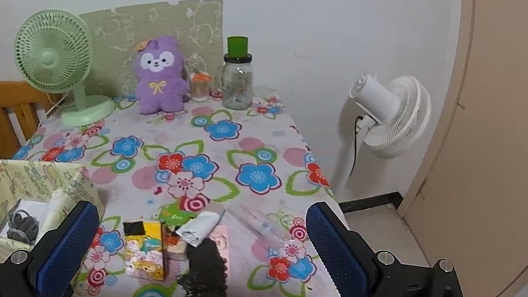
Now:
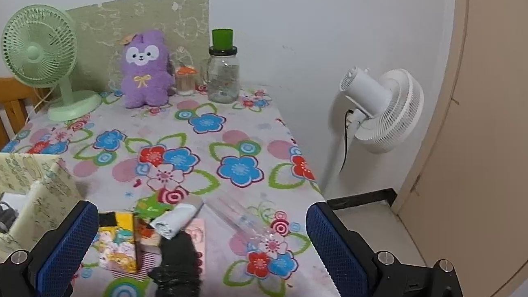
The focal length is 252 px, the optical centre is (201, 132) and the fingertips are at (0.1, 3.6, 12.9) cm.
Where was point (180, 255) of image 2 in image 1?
[207, 262]
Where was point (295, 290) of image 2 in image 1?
[315, 292]
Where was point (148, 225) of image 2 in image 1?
[173, 232]
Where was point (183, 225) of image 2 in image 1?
[208, 233]
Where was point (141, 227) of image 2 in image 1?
[167, 235]
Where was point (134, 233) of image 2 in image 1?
[162, 241]
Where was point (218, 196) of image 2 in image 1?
[239, 203]
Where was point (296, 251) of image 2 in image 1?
[314, 255]
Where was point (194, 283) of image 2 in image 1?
[221, 288]
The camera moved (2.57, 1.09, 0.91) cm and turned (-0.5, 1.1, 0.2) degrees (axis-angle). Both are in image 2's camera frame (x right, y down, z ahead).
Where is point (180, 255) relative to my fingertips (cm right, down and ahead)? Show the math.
In image 1: (207, 262)
Lens distortion: too large to triangulate
Estimated depth ~ 25.3 cm
Right of the camera ~ -2.3 cm
Down from the camera ~ 13.6 cm
Offset = (right, down, depth) - fingertips = (-2.3, 13.6, 25.3) - (0.1, 3.6, 12.9) = (-2.4, 10.0, 12.4) cm
If I closed now, would that point be between the fingertips? no
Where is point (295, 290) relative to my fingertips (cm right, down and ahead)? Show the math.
In image 1: (315, 292)
Lens distortion: too large to triangulate
Estimated depth ~ 23.3 cm
Right of the camera ~ 10.9 cm
Down from the camera ~ 18.2 cm
Offset = (right, down, depth) - fingertips = (10.9, 18.2, 23.3) - (0.1, 3.6, 12.9) = (10.8, 14.6, 10.4) cm
If I closed now, would that point be between the fingertips? no
